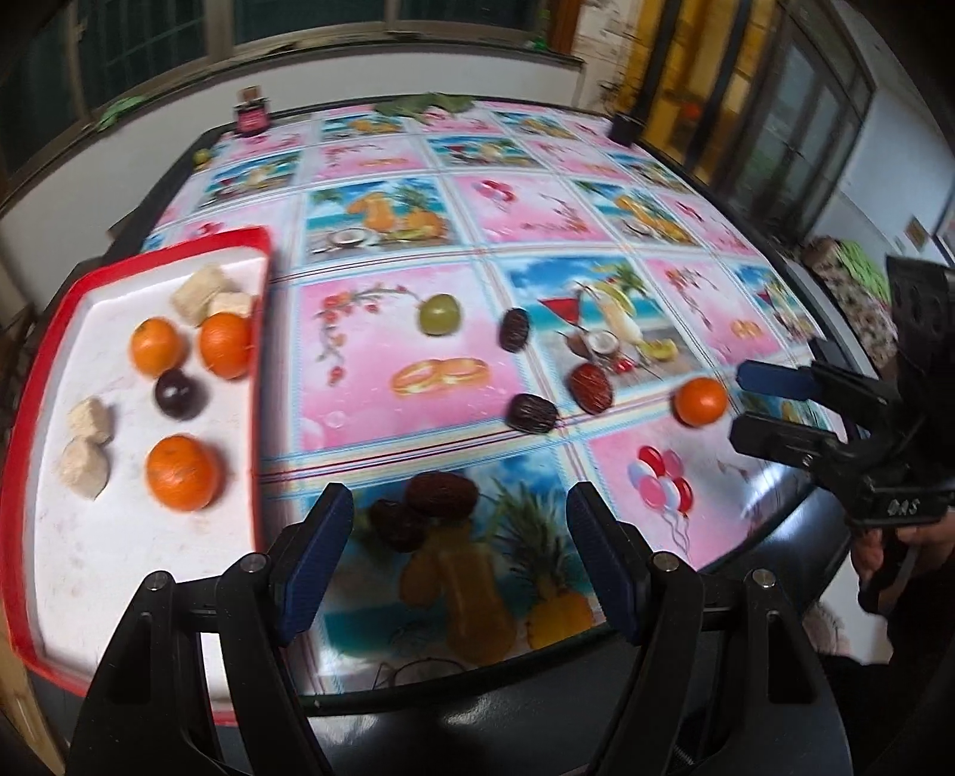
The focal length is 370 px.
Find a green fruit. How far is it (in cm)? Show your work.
Pixel: (440, 315)
Edge pixels: (417, 315), (462, 315)
Apparent span = 462 − 417 = 45 px
Physical span ≈ 2.6 cm
Distance = focal length × physical span ÷ apparent span = 370 × 2.6 ÷ 45 = 21.4 cm
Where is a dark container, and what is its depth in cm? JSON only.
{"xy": [627, 129], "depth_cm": 49.8}
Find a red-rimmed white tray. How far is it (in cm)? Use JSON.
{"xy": [181, 251], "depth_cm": 21.1}
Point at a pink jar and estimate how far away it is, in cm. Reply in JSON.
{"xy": [252, 117], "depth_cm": 40.5}
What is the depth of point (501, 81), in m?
1.051
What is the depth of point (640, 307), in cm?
25.8
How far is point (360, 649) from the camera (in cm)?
12.3
